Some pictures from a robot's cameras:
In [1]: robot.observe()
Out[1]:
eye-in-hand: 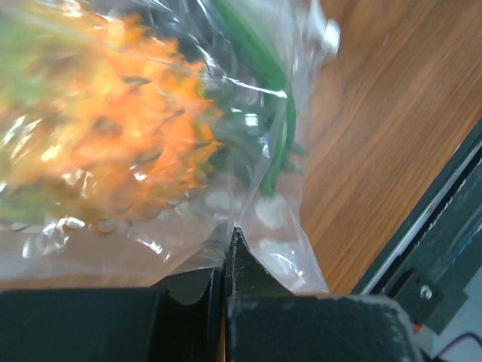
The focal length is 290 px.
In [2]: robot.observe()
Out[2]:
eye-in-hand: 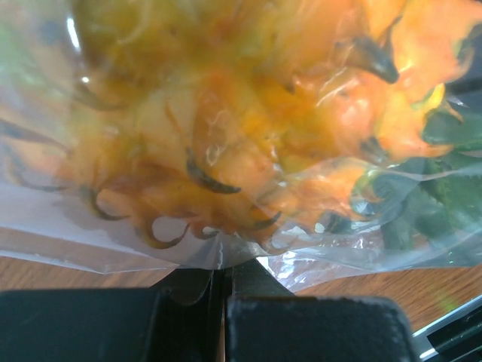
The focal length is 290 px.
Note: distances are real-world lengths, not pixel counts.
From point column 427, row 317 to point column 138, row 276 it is 23.7 centimetres.
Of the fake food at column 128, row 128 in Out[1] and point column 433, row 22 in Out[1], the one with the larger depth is point column 433, row 22 in Out[1].
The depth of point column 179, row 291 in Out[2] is 7.1 centimetres.
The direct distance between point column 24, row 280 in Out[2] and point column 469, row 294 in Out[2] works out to 32.7 centimetres.
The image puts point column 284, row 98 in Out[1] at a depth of 26.5 centimetres.
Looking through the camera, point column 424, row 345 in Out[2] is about 27.0 centimetres away.
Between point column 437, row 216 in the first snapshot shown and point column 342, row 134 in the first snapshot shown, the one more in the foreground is point column 342, row 134 in the first snapshot shown.
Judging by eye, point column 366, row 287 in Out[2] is 21.8 centimetres from the camera.
